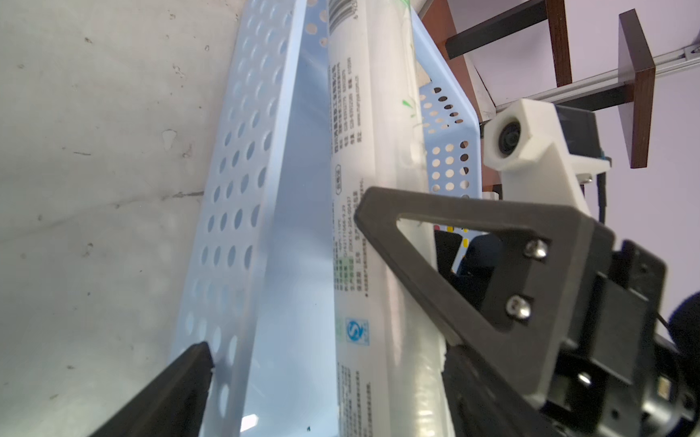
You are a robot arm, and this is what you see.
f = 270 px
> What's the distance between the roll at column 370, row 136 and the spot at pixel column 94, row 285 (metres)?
0.137 metres
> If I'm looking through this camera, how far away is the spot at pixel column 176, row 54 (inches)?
5.6 inches
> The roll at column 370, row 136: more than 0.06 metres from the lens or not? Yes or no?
yes
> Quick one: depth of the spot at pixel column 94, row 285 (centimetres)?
11.4 centimetres
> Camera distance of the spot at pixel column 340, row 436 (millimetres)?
113 millimetres
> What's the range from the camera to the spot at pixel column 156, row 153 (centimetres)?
13.3 centimetres
